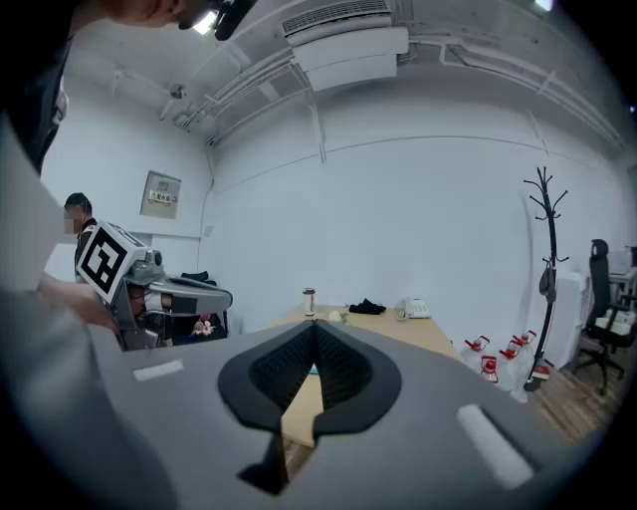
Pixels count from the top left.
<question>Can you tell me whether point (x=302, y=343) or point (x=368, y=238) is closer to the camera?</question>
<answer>Point (x=302, y=343).</answer>
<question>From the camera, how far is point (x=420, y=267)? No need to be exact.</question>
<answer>About 39in.</answer>
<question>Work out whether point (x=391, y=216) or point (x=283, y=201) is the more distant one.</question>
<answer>Point (x=283, y=201).</answer>
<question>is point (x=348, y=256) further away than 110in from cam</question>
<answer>No.</answer>
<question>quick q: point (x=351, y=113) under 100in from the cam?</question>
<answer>Yes.</answer>
